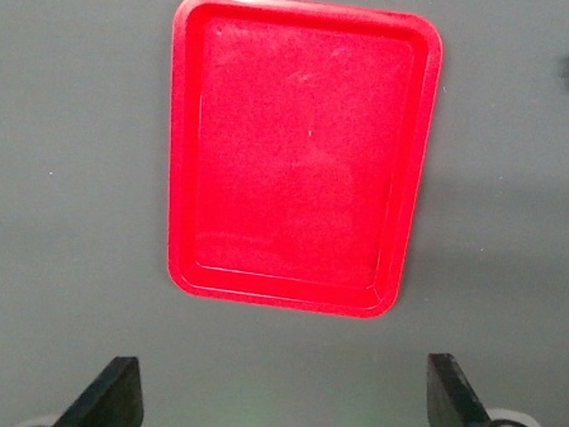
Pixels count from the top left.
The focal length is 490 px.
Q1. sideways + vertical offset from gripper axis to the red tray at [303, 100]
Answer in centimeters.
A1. Left by 0.5 cm, then up by 13.8 cm.

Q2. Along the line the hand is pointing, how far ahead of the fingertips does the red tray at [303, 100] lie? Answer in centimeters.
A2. Approximately 37.1 cm.

